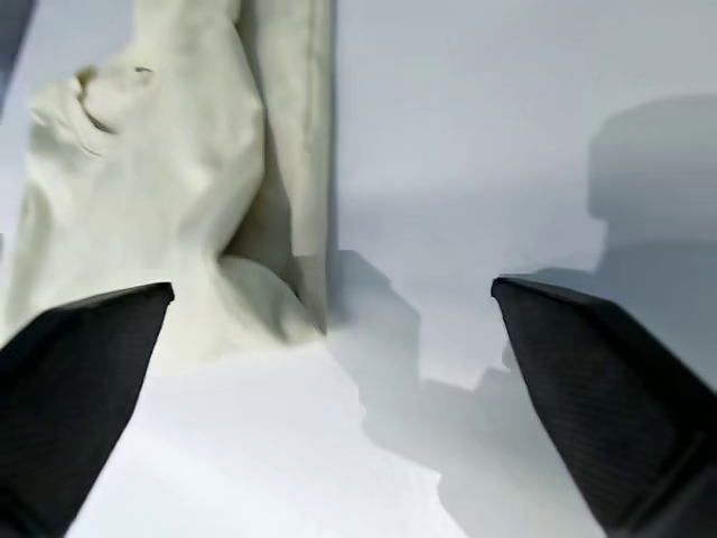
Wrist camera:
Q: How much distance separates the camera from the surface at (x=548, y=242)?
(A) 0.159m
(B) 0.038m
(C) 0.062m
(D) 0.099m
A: (D) 0.099m
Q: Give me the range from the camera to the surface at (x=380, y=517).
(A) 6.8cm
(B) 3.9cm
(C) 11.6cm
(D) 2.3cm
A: (C) 11.6cm
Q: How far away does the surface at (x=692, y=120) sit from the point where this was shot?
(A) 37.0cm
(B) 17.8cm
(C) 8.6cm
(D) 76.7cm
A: (C) 8.6cm
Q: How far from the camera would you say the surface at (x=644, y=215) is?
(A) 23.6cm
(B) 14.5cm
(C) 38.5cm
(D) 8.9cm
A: (D) 8.9cm
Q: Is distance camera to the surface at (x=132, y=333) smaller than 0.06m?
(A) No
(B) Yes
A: (A) No
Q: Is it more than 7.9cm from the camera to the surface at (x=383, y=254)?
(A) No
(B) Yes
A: (B) Yes
